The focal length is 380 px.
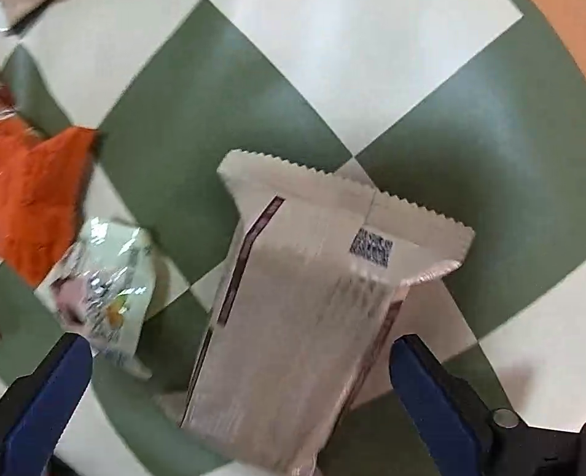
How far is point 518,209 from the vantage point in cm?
11.6

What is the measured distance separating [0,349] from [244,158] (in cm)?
20.5

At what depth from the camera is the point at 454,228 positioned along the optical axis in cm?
11.3

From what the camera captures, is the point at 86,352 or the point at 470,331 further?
the point at 470,331

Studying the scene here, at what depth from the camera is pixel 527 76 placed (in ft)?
0.350

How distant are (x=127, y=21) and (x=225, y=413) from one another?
166 millimetres

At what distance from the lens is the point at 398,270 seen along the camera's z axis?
0.113 meters

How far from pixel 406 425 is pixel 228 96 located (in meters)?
0.148

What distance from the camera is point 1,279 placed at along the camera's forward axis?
174 mm

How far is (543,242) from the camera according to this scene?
0.116 meters

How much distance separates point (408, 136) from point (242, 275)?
0.072 meters

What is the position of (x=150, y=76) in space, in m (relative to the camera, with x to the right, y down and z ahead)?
(-0.057, -0.066, 0.137)

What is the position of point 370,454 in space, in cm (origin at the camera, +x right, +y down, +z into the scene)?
(3.6, 9.2, 14.2)

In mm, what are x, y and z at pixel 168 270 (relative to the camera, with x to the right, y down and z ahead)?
(-50, 13, 149)

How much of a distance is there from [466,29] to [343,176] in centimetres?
7.1

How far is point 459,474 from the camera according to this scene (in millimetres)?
68

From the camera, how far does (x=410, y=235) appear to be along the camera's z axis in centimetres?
11.4

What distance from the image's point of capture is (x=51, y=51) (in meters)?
0.142

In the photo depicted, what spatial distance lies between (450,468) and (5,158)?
0.203m

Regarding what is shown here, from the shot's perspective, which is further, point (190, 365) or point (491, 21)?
point (190, 365)
